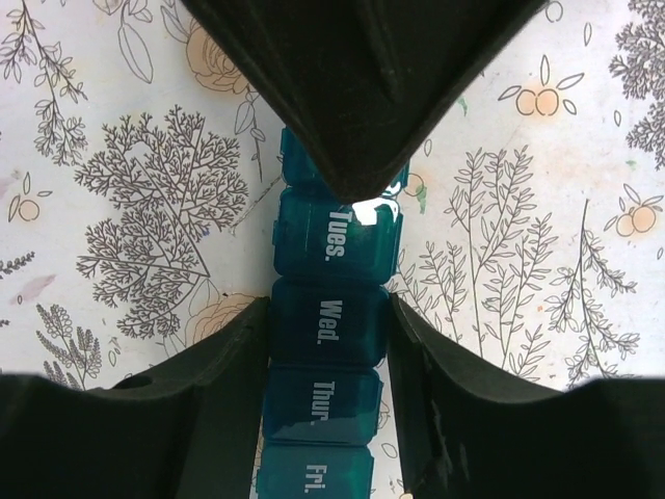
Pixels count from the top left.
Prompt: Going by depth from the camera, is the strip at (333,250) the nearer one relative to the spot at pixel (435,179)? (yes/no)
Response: yes

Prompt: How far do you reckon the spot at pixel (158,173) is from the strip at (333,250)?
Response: Straight line: 7.0 cm.

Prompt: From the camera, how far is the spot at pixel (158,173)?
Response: Looks like 14.6 cm.

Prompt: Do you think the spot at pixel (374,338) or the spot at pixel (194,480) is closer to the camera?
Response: The spot at pixel (194,480) is the nearer one.

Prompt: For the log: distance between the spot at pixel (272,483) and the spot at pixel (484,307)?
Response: Straight line: 10.1 cm.

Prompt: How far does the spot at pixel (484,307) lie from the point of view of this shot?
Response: Looks like 16.0 cm.

